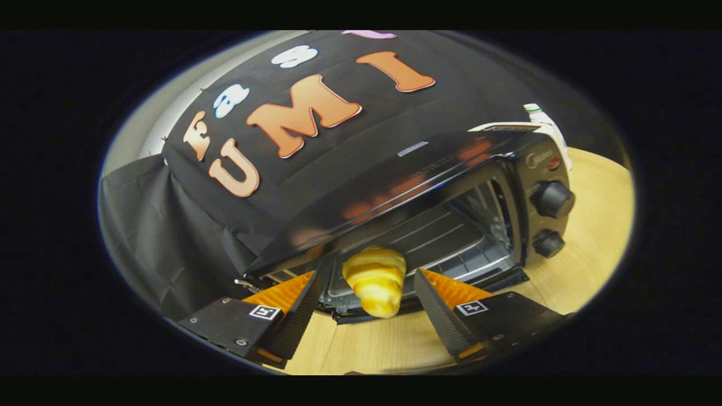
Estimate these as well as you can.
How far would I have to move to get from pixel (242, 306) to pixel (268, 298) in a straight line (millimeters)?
27mm
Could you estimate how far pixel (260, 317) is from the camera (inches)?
2.6in
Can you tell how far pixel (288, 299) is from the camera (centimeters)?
9.9cm
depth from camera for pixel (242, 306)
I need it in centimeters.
6.9cm
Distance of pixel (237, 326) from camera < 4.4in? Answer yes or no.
Yes
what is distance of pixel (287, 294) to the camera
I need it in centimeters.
10.5cm
